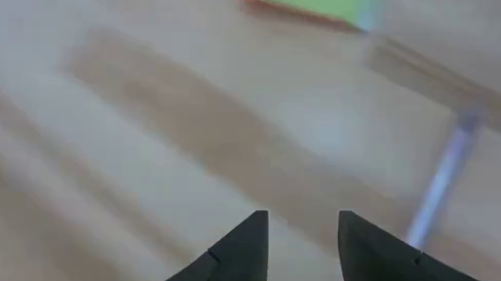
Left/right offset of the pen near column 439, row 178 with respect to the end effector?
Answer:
6.9 centimeters right
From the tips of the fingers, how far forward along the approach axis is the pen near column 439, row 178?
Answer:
4.8 centimeters
